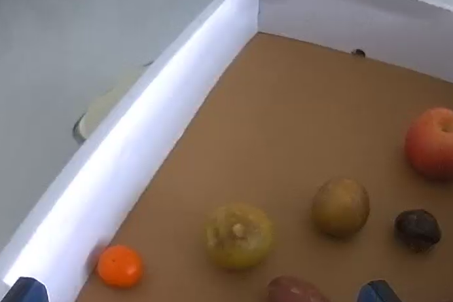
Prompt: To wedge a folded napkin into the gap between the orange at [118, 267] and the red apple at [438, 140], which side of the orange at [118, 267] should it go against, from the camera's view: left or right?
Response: right

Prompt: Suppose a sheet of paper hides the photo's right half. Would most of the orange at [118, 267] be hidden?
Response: no

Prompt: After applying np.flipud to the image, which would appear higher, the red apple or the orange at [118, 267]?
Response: the orange

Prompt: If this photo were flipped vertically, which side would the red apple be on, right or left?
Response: right

